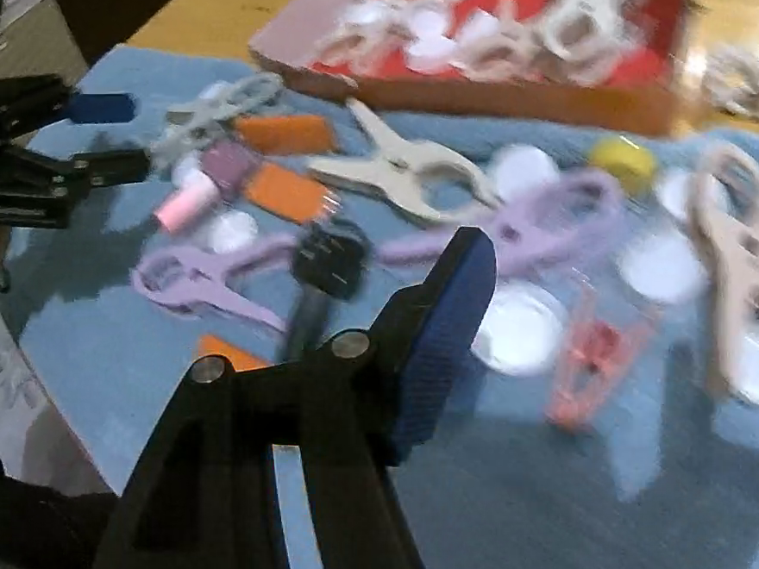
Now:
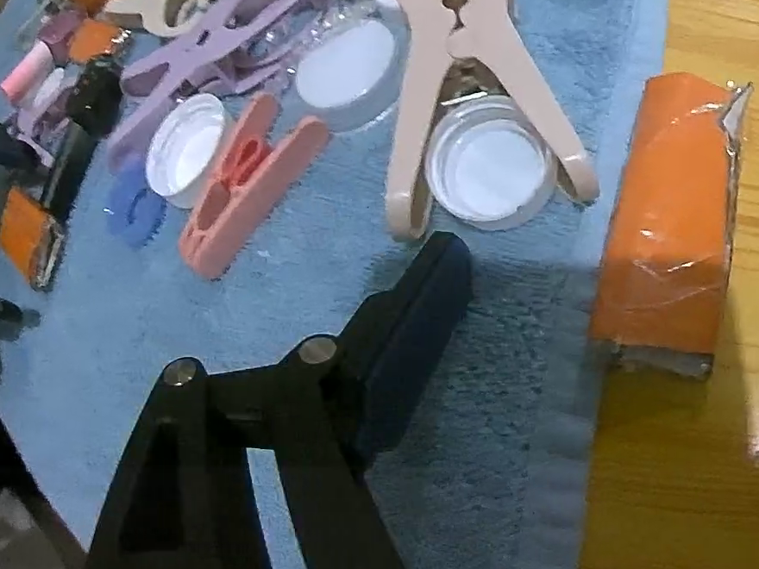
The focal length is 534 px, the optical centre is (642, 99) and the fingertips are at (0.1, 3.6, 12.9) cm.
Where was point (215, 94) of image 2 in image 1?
[527, 282]
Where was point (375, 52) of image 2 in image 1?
[687, 260]
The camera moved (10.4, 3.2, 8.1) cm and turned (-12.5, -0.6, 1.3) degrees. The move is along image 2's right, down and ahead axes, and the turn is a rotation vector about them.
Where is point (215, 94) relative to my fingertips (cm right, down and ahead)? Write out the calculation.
In image 1: (527, 282)
Lens distortion: too large to triangulate
Depth ≈ 14.0 cm
Right of the camera ≈ -14.7 cm
Down from the camera ≈ -0.2 cm
From the fingertips = (right, down, depth) - fingertips = (-14.7, -0.2, 14.0) - (0.1, 3.6, 12.9) = (-14.8, -3.8, 1.1) cm
Would the fingertips close on that exact spot? no
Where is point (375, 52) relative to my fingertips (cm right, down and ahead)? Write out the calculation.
In image 1: (687, 260)
Lens distortion: too large to triangulate
Depth ≈ 14.6 cm
Right of the camera ≈ -8.0 cm
Down from the camera ≈ -1.4 cm
From the fingertips = (right, down, depth) - fingertips = (-8.0, -1.4, 14.6) - (0.1, 3.6, 12.9) = (-8.1, -5.0, 1.7) cm
Would the fingertips close on that exact spot? no
